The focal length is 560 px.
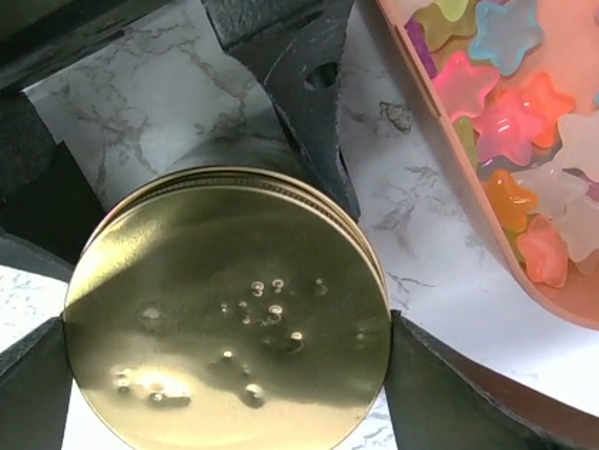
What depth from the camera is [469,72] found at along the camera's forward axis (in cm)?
16.7

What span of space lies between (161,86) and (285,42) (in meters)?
0.103

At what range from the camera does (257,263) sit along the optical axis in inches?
5.09

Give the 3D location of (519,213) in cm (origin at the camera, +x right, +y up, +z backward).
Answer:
(6.5, 0.3, -17.3)

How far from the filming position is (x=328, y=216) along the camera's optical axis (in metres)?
0.130

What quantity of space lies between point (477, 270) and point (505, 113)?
5.6 centimetres

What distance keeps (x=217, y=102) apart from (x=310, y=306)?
85 mm

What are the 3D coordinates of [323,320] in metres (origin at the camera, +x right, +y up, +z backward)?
(0.005, -0.023, -0.134)

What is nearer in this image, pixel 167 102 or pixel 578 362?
pixel 167 102

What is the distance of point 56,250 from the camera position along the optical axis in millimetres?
153

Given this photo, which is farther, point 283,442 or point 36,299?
point 36,299

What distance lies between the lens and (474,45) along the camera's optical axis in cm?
16.6

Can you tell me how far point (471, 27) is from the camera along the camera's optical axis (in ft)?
0.541

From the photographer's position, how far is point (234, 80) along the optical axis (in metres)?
0.184

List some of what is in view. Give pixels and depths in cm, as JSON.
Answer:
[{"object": "candies", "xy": [555, 52], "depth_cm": 17.1}]

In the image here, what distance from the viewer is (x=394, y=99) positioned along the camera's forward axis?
0.606 feet

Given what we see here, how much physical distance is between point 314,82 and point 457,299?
0.115 m

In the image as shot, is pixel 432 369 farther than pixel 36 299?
No
